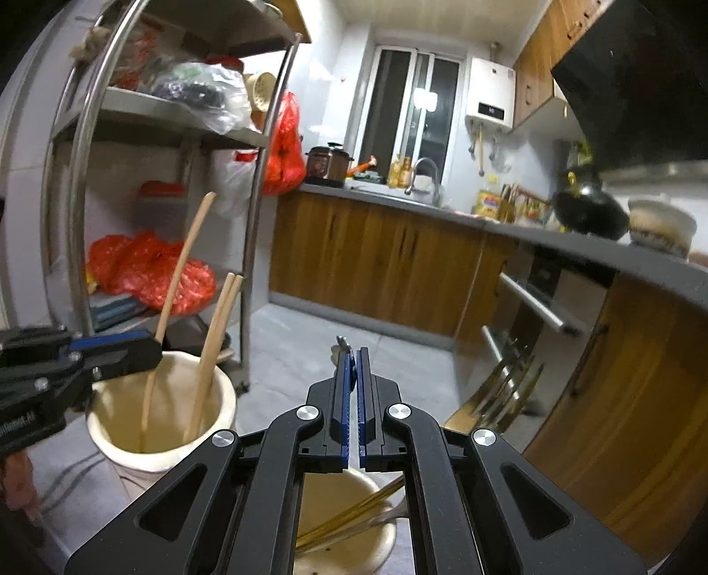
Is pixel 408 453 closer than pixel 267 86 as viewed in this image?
Yes

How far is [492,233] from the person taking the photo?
3.956 feet

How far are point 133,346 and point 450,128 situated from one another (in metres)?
2.321

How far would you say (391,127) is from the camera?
74.50 inches

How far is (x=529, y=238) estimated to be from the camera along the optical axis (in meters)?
0.704

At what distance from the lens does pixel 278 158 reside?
1.223 meters

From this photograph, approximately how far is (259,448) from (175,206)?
2.747 feet

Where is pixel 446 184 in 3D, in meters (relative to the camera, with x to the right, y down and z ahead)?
(0.679, -0.801, 1.831)

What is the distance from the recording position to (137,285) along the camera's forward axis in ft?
1.412

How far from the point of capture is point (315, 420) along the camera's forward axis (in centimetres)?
7.6

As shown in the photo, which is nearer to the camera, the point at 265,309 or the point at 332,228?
the point at 332,228

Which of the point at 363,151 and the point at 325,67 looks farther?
the point at 363,151

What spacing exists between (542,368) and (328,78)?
2.182 metres

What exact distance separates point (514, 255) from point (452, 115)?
5.160ft

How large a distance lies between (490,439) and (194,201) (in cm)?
112.1

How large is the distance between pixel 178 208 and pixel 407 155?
1.779 meters

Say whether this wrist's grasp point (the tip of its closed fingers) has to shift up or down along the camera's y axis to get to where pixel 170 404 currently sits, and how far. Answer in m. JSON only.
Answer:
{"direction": "down", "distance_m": 0.031}

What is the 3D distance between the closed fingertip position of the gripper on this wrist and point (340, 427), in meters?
0.054

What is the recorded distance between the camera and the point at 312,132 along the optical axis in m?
1.669

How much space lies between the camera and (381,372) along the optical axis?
1.270 meters

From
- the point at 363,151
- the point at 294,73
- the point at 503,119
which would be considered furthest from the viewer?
the point at 363,151

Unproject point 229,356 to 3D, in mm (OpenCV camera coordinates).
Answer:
(-406, 206, 803)

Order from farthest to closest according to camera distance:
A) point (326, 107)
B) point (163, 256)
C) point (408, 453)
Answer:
point (326, 107) → point (163, 256) → point (408, 453)

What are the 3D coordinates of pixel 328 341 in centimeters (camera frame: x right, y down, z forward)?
(-13.8, 26.2, 145.6)

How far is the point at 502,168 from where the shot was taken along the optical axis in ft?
5.364

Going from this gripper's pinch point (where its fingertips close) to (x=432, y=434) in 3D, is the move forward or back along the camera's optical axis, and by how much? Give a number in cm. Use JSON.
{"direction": "back", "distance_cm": 6.1}

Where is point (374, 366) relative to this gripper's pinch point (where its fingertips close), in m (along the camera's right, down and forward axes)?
(0.095, 0.327, 1.182)
